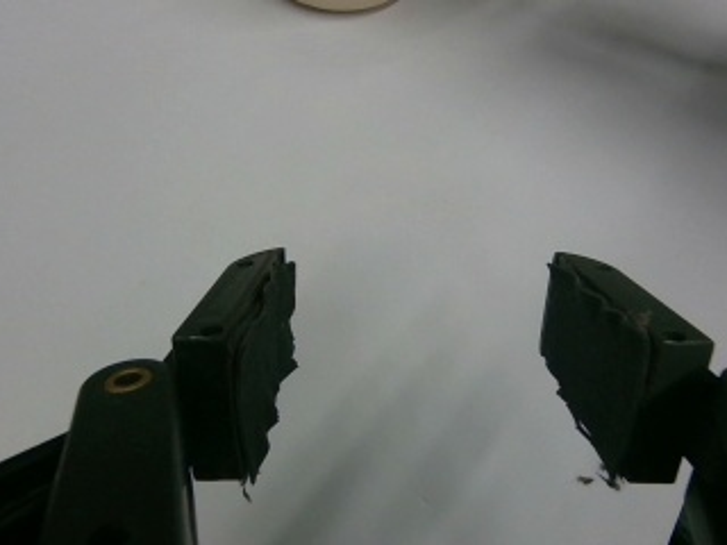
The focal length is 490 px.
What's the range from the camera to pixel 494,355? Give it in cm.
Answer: 19.9 centimetres
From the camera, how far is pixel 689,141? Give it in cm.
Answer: 27.2 centimetres
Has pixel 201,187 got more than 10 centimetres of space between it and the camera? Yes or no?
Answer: yes
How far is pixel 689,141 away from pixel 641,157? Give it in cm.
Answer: 3.5 centimetres
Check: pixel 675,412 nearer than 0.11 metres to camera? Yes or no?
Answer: yes
